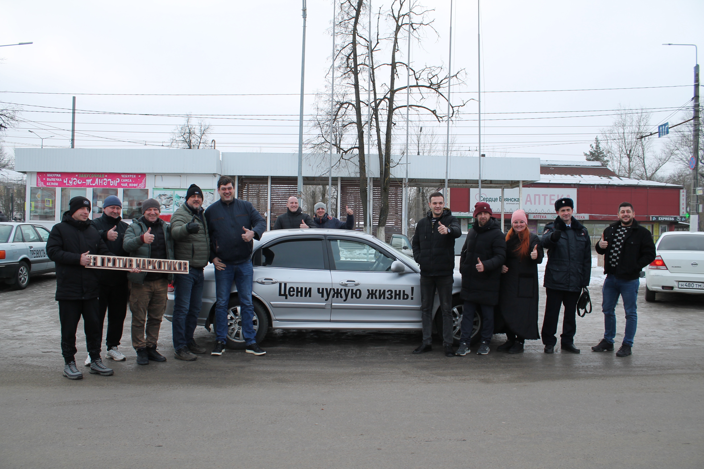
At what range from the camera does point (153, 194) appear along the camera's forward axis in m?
18.8

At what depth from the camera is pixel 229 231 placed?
221 inches

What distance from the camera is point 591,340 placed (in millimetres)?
6758

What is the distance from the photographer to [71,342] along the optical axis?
476cm

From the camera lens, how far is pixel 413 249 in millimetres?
6051

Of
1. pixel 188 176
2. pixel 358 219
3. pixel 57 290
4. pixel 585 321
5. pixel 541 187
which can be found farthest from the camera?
pixel 541 187

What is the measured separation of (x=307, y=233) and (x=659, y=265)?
25.9 ft

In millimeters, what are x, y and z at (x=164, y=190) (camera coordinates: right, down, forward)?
(-7639, -1781, 18750)

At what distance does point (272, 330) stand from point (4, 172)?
4674 cm

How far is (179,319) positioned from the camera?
5.48m

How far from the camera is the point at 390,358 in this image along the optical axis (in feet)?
18.7

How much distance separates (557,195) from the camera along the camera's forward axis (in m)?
41.4

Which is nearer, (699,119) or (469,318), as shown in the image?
(469,318)

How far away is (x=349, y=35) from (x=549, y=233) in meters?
16.0

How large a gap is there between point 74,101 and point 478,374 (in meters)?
37.8

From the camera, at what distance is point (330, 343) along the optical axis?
21.1ft

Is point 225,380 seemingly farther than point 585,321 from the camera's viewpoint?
No

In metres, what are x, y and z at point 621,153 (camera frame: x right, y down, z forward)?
(30.31, -9.08, 51.84)

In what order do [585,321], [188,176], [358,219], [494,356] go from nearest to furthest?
[494,356] < [585,321] < [188,176] < [358,219]

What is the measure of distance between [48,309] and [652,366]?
9787mm

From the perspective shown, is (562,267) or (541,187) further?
(541,187)

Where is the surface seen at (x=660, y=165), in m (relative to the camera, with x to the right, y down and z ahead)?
(33.36, -7.44, 49.78)

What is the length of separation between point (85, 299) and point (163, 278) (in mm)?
815
